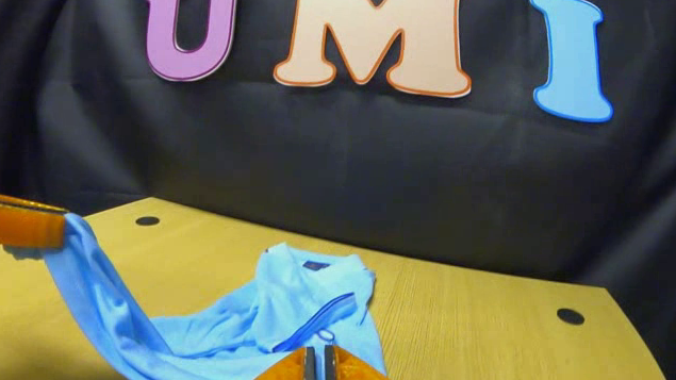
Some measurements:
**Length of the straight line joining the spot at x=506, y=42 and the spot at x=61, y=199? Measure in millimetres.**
1193

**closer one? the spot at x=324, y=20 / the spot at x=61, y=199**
spot at x=324, y=20

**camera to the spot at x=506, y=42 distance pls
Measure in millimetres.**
505

